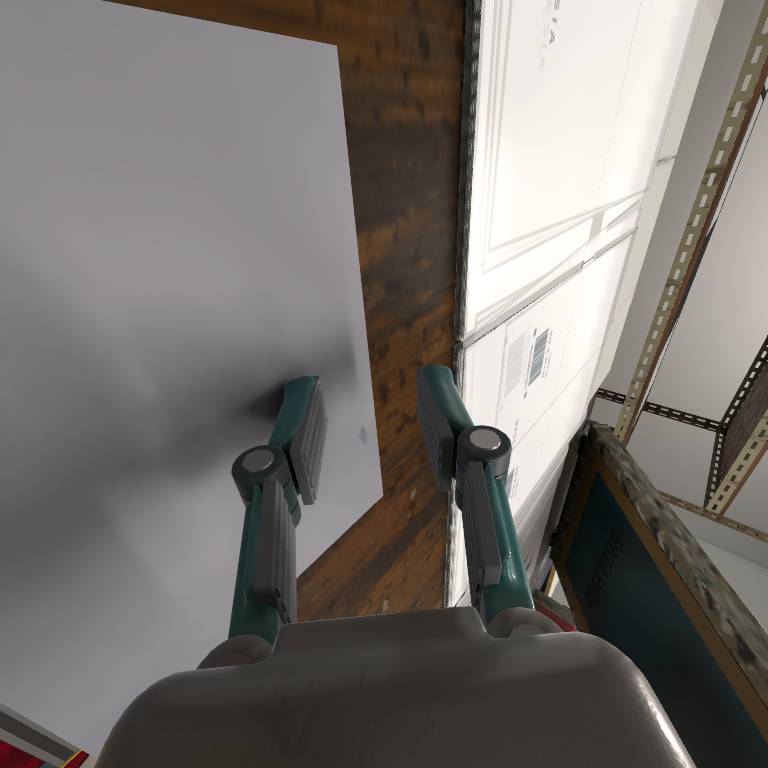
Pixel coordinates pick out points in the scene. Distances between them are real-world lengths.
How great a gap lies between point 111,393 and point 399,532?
0.212m

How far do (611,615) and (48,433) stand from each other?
96.3 centimetres

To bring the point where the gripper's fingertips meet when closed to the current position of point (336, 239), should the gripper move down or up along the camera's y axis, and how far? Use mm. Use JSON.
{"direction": "up", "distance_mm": 68}

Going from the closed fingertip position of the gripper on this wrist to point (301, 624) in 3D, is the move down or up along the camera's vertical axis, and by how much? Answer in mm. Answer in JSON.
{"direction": "down", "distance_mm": 26}

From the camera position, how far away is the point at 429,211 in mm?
173

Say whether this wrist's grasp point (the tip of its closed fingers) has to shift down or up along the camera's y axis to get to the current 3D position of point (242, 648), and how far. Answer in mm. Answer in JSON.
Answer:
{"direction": "down", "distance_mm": 33}

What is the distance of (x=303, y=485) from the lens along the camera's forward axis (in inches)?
4.39

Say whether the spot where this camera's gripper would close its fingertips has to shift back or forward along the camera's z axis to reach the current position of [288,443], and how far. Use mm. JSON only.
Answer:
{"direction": "back", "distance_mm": 26}

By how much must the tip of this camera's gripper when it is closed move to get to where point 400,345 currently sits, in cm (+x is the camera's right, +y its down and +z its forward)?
(1.3, -3.3, 5.4)

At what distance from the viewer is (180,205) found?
9.5 cm

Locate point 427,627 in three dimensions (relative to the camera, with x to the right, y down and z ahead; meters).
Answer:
(0.007, 0.037, 0.055)

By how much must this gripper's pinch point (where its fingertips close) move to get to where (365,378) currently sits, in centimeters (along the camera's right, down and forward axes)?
(-0.5, -1.5, 4.0)

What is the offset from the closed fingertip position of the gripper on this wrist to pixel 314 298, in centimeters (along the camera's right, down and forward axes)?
(-2.2, -4.5, 0.1)

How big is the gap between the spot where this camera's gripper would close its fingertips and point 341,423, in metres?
0.040

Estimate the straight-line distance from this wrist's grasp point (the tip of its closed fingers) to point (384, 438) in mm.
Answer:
73

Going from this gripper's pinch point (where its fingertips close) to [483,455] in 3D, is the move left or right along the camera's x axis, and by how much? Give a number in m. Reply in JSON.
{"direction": "right", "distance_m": 0.031}

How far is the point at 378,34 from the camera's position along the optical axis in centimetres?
12.3

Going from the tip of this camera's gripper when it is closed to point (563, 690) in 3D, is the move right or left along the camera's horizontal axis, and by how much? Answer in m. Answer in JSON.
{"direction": "right", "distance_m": 0.026}

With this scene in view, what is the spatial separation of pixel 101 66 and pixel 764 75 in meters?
1.361

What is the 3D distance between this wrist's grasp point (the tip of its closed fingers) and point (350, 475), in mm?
68
